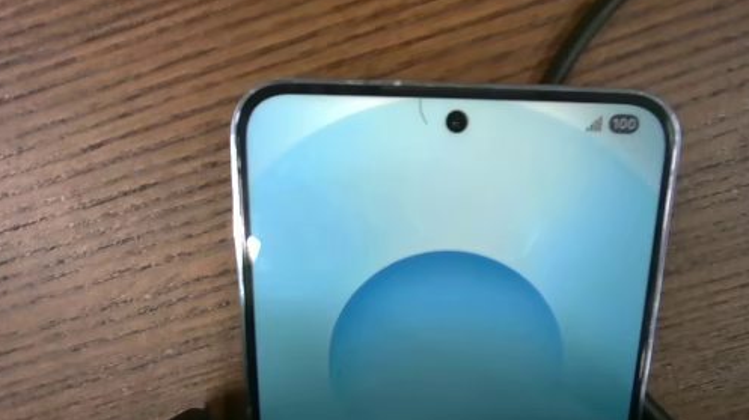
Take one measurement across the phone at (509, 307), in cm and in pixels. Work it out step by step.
Real size ≈ 7.0 cm
Endpoints: (243, 307), (656, 307)
Apparent size = 656 − 243 = 413 px
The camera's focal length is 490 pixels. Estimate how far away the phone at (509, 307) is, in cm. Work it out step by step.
Distance = focal length × real size ÷ apparent size = 490 × 7.0 ÷ 413 = 8.3 cm
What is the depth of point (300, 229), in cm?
7.9
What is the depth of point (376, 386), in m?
0.084
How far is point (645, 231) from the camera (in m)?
0.080
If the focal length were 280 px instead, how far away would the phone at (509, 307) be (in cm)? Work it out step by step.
Distance = focal length × real size ÷ apparent size = 280 × 7.0 ÷ 413 = 4.7 cm
